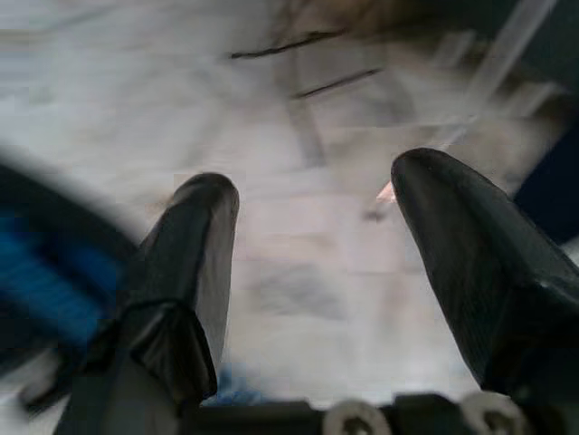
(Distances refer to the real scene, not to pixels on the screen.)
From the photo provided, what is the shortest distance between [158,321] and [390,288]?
858 mm

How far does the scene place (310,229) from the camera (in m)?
0.90

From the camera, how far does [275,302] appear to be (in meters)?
0.81

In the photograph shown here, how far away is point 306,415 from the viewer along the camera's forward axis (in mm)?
55

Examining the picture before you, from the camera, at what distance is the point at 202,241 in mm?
68

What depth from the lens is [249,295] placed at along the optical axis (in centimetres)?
81.0

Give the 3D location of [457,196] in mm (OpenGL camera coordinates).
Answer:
(33, 3, -72)

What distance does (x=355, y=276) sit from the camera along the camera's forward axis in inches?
34.11

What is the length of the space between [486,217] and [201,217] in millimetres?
53

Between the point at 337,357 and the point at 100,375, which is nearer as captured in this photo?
the point at 100,375

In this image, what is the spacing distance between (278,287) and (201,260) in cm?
77.6

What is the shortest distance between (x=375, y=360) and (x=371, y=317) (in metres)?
0.09

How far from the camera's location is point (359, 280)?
86.4 centimetres

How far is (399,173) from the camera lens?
103mm

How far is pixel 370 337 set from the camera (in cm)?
81.8

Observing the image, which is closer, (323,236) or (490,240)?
(490,240)

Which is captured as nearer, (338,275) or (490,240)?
(490,240)

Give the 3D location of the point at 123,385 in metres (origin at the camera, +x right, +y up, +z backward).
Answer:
(-0.028, -0.029, -0.060)

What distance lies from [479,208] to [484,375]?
0.03 metres

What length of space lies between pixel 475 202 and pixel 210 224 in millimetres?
51

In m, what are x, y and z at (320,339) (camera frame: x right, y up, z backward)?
(0.067, -0.280, -0.801)
